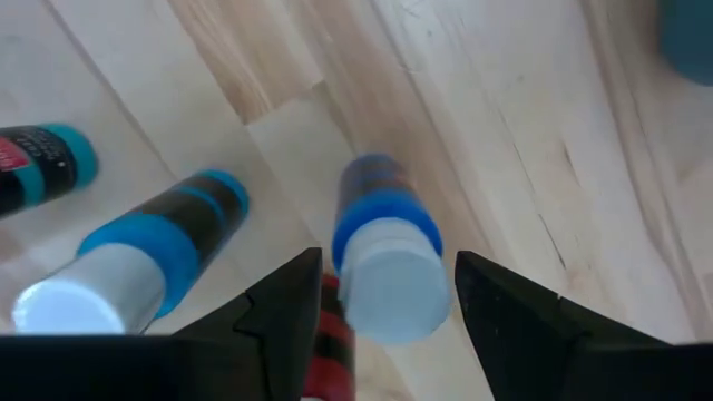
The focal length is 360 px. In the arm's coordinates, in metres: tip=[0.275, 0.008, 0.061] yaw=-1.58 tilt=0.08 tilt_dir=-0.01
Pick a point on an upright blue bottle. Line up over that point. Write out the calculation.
Upright blue bottle: at (384, 273)
Where the gripper would land: (391, 263)
Error right in the picture ≈ -0.004 m
Error up in the picture ≈ 0.009 m (measured parallel to the ground, though from here the point appears below the landing spot)
Picture right, in the arm's axes = (cos(yaw), sin(yaw)) = (cos(-1.58), sin(-1.58)) = (-0.009, -1.000)
Picture up, in the arm's axes = (-sin(yaw), cos(yaw)) = (1.000, -0.009)
Move = error right · picture right + error up · picture up = -0.004 · (-0.009, -1.000) + 0.009 · (1.000, -0.009) = (0.009, 0.004) m
Goal = tip + move = (0.275, 0.008) + (0.009, 0.004) = (0.284, 0.012) m
Length of the move = √(0.009² + 0.004²) = 0.010 m
Lined up already (within 0.02 m)? 0.010 < 0.02, so yes
